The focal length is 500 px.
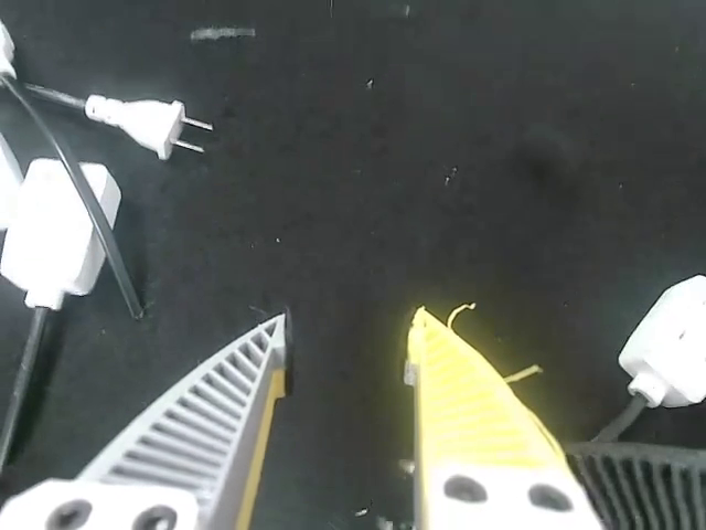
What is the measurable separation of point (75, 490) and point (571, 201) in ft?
0.738

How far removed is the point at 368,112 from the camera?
0.799 feet

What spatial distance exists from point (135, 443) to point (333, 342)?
117 mm

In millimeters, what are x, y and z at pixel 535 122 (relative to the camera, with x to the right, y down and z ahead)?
(98, -68, 251)

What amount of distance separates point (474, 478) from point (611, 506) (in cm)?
4.8

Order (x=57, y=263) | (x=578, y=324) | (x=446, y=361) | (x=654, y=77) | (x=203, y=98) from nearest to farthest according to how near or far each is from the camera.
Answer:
(x=446, y=361), (x=57, y=263), (x=578, y=324), (x=203, y=98), (x=654, y=77)

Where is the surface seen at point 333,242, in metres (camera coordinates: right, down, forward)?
(-0.003, -0.007, 0.212)

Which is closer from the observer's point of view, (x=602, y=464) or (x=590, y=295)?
(x=602, y=464)

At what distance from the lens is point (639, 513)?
0.323 ft

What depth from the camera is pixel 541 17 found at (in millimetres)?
285

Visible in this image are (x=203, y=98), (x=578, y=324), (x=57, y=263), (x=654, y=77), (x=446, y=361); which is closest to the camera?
(x=446, y=361)

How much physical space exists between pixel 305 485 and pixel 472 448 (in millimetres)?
105

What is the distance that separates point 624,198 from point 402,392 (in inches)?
5.65

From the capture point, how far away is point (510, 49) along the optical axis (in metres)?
0.271

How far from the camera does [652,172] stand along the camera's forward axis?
0.244 m

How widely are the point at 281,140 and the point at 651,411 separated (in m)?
0.189

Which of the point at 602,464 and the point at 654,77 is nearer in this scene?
the point at 602,464

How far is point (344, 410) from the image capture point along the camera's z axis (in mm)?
184

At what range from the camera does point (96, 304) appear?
7.51 inches

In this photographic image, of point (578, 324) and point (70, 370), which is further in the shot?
point (578, 324)

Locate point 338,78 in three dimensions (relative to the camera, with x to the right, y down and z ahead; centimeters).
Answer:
(-0.1, -8.9, 25.0)

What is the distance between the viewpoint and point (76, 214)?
0.597 ft

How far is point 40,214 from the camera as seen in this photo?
18.1 centimetres
